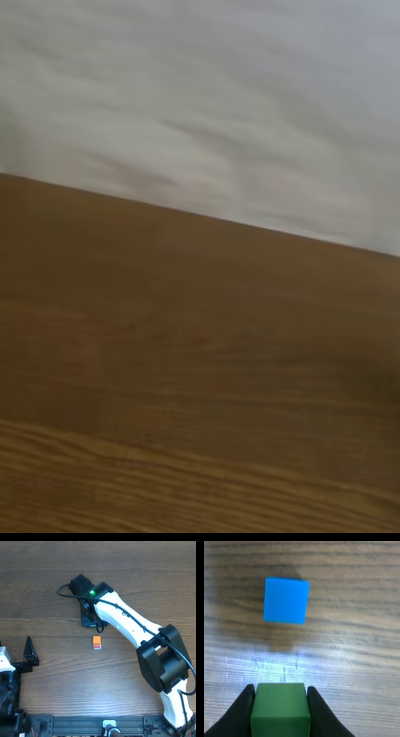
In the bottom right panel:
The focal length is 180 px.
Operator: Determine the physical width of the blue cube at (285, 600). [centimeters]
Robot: About 2.6 centimeters, judging by the image.
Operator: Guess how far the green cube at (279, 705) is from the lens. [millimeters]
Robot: 80 millimeters.
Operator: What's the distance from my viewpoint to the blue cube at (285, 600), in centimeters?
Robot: I'd say 10.6 centimeters.
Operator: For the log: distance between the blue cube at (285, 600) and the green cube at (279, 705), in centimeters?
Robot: Approximately 6.0 centimeters.
